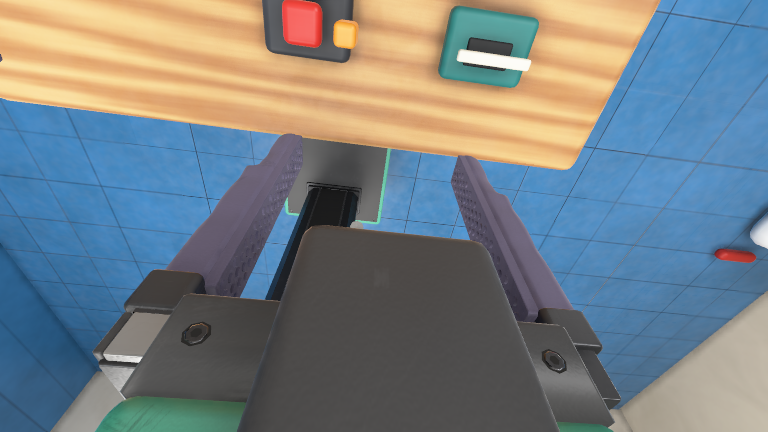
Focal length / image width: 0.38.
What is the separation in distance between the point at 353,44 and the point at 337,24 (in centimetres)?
2.6

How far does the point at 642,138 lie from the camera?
1.34m

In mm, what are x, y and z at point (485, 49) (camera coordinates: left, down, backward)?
(-138, -227, -423)

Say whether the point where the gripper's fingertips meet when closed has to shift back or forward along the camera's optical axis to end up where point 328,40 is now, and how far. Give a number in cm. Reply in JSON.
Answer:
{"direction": "forward", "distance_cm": 26.0}

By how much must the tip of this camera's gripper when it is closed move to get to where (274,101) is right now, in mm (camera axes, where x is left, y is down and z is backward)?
(174, -155, -335)

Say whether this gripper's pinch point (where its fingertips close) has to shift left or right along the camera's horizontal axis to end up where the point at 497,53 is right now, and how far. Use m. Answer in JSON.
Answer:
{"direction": "right", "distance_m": 0.158}

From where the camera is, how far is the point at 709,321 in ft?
6.74

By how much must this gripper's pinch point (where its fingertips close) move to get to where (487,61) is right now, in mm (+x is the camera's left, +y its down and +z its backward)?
(-136, -169, -234)

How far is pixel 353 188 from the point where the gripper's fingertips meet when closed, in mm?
1048

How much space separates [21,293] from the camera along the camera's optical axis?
185.5 centimetres

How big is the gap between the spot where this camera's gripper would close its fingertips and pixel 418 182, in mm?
1322

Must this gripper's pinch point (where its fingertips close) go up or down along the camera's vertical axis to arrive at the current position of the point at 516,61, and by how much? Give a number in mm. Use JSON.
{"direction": "up", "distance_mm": 169}

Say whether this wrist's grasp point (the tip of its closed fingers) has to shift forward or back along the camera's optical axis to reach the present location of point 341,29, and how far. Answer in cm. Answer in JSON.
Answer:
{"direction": "forward", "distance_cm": 18.2}

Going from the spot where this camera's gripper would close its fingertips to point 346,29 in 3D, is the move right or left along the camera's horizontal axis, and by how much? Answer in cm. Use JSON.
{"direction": "left", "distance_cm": 4.0}

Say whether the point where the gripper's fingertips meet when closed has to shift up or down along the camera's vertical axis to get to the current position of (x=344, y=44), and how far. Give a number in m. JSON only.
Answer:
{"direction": "up", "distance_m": 0.167}

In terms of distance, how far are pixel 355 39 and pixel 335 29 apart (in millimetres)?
24

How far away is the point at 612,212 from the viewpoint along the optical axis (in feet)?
5.12

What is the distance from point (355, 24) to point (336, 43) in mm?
31

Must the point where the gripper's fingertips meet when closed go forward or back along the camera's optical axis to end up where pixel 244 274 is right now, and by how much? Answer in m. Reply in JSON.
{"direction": "back", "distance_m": 0.070}

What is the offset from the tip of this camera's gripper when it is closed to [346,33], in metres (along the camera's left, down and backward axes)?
(0.040, -0.176, -0.185)
